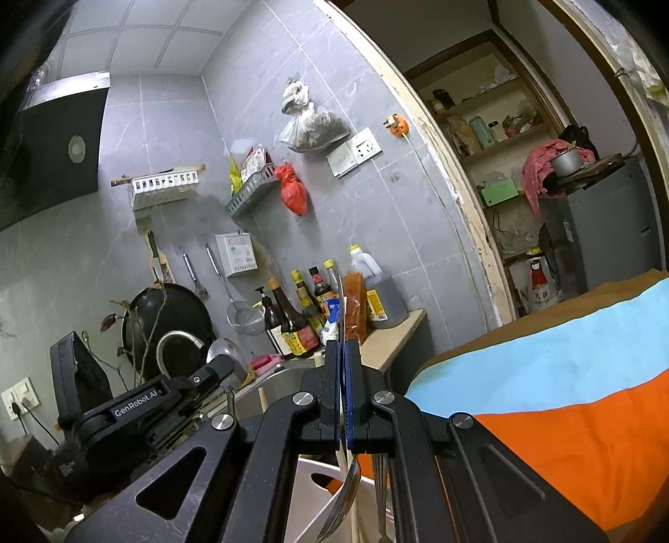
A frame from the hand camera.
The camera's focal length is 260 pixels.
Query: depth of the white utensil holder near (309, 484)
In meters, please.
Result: Approximately 0.158 m.
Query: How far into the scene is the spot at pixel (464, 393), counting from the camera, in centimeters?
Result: Approximately 28.4 cm.
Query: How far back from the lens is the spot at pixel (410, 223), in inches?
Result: Approximately 26.6 in.
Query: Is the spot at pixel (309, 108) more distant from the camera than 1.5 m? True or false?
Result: False.
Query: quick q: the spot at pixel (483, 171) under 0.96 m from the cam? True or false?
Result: False.
